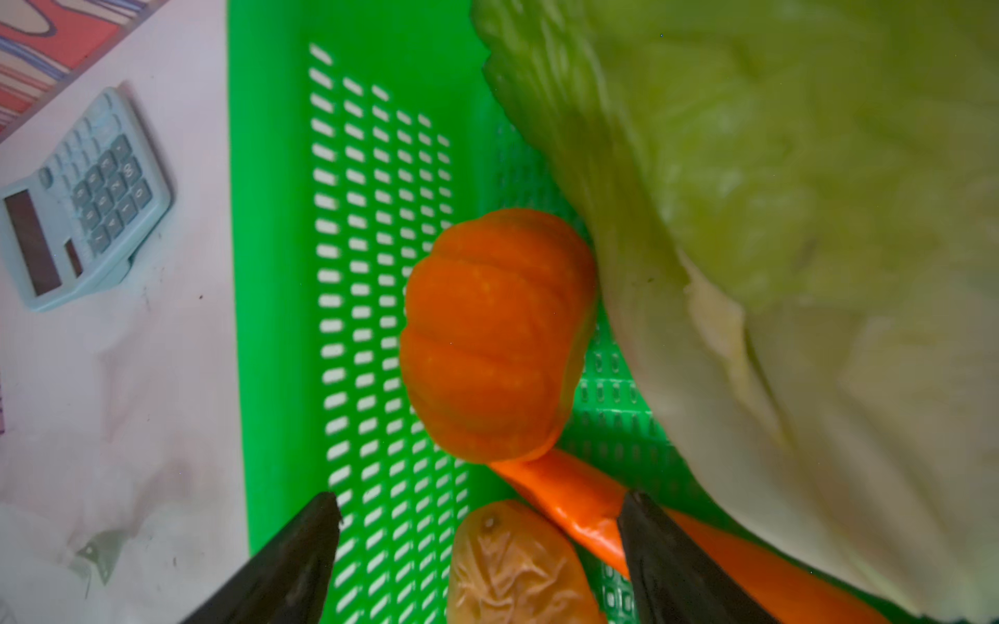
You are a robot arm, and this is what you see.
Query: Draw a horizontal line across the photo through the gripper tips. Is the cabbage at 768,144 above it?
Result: Yep
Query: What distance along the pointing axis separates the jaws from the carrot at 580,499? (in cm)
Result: 2.5 centimeters
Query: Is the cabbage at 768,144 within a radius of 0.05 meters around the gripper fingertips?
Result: Nope
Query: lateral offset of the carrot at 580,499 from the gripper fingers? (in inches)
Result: Right by 1.6 inches
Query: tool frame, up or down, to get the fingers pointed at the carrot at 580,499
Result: Down
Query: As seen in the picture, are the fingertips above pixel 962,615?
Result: Yep
